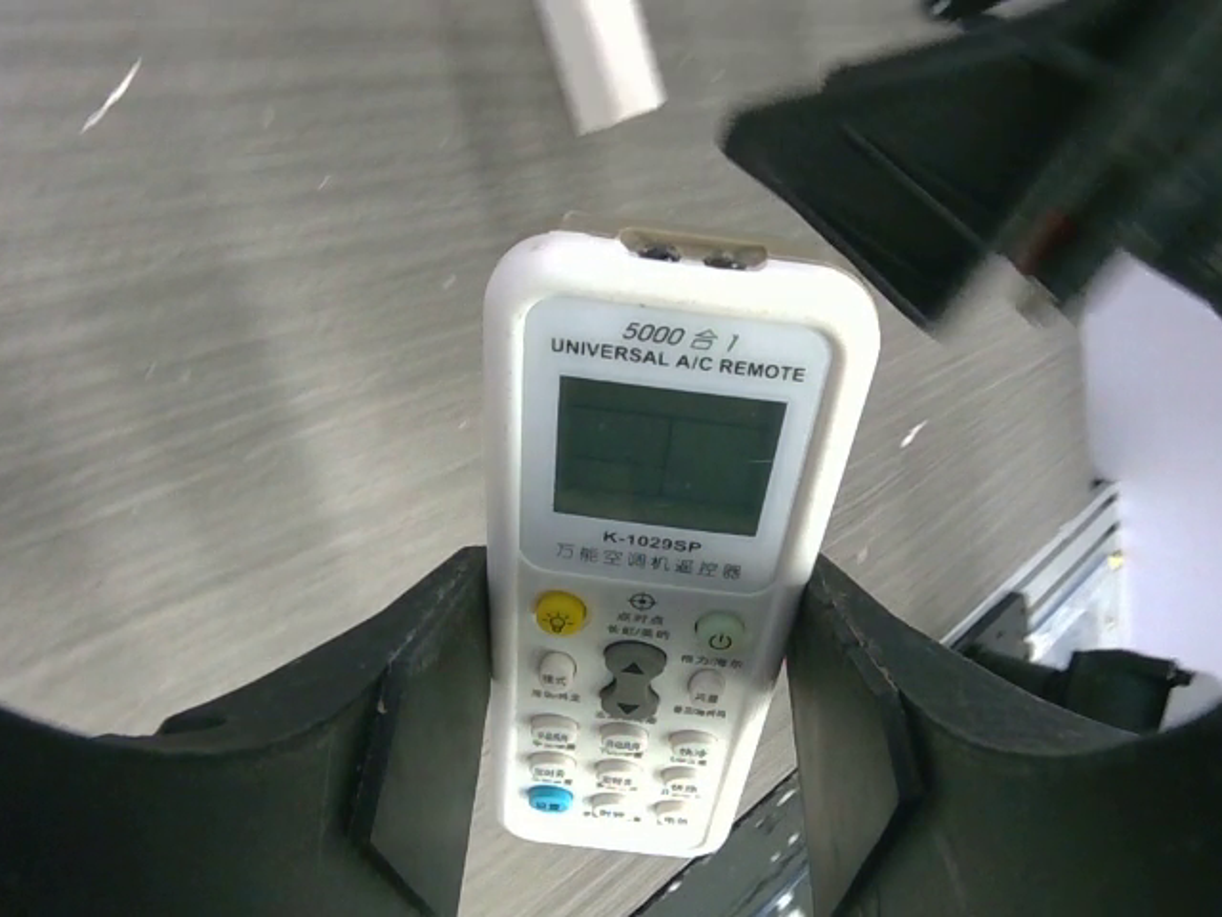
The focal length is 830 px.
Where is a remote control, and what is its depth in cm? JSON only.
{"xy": [686, 344], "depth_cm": 10.0}
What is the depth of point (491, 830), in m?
0.34
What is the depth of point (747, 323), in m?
0.10
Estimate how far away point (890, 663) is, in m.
0.09
